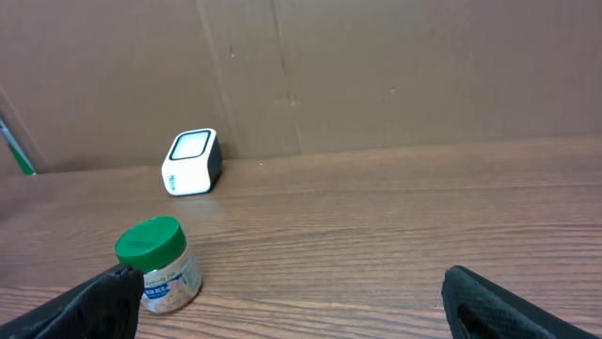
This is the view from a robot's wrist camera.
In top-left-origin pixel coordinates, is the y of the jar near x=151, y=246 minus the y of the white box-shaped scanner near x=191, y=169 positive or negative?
positive
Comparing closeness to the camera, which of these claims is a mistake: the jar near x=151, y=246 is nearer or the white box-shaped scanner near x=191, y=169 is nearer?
the white box-shaped scanner is nearer
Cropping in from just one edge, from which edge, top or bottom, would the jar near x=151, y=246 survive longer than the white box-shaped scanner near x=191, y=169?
top
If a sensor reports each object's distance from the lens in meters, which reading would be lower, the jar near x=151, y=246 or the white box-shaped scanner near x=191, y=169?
the jar
